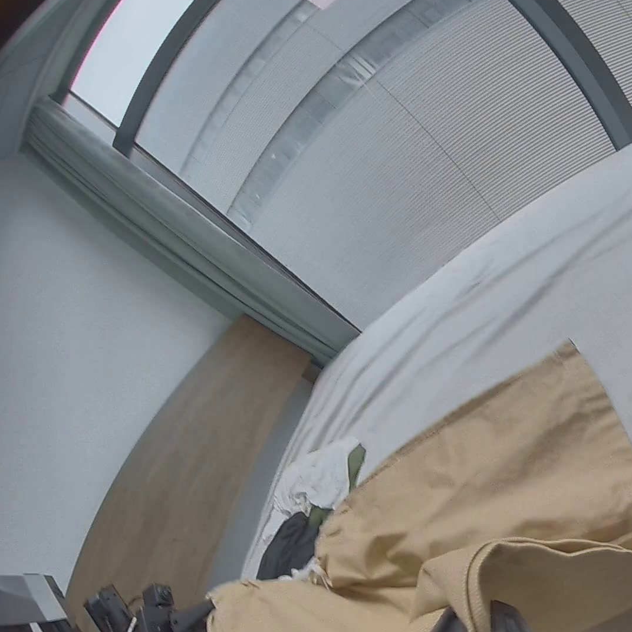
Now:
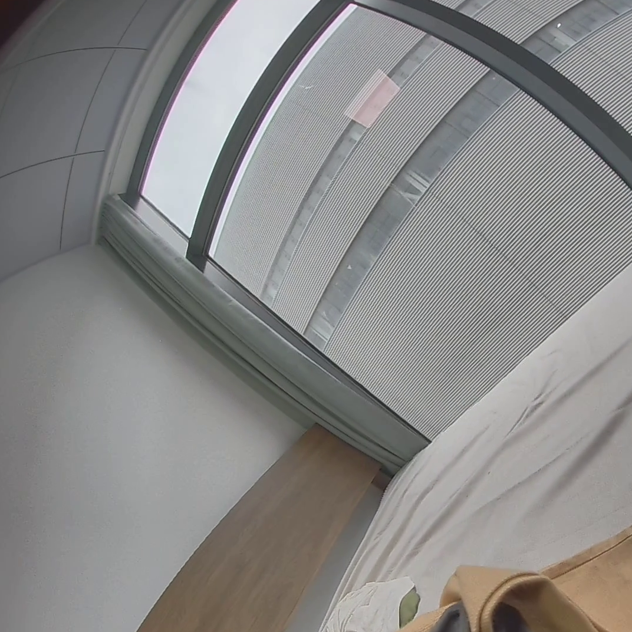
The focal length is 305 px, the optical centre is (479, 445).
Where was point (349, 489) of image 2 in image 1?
[281, 379]
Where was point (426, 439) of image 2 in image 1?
[357, 329]
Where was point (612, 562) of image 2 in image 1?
[537, 377]
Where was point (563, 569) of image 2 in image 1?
[498, 388]
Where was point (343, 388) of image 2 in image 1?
[274, 275]
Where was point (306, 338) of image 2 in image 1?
[236, 223]
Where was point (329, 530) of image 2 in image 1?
[262, 420]
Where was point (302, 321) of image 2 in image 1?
[232, 205]
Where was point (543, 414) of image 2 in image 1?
[480, 291]
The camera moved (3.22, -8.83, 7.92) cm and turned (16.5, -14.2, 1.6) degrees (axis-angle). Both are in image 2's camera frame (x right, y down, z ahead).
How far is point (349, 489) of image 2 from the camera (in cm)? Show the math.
Match in image 1: (281, 379)
Lens distortion: too large to triangulate
Depth ≈ 129.0 cm
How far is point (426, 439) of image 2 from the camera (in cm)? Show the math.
Match in image 1: (357, 329)
Lens distortion: too large to triangulate
Depth ≈ 142.0 cm
